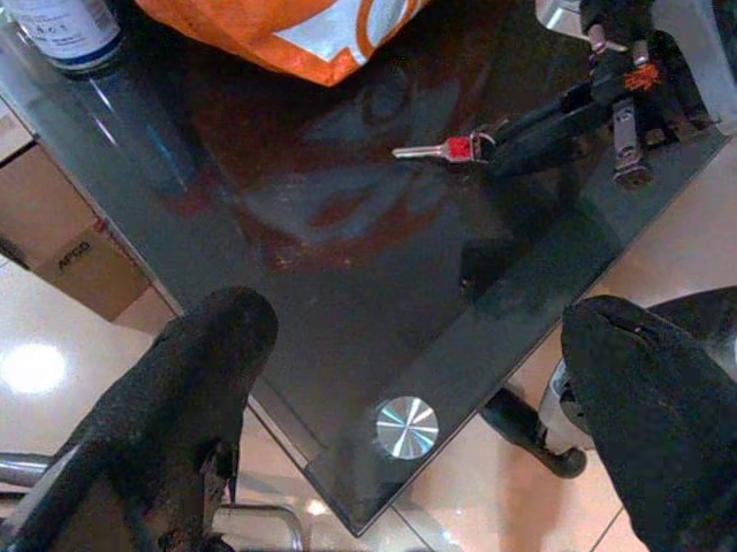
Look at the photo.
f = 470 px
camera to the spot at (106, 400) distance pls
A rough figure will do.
Maybe 63 mm.
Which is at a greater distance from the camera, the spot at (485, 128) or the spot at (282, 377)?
My answer is the spot at (485, 128).
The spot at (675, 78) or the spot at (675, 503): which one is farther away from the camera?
The spot at (675, 78) is more distant.
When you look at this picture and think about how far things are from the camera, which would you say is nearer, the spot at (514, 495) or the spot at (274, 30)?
Pretty sure it's the spot at (274, 30).
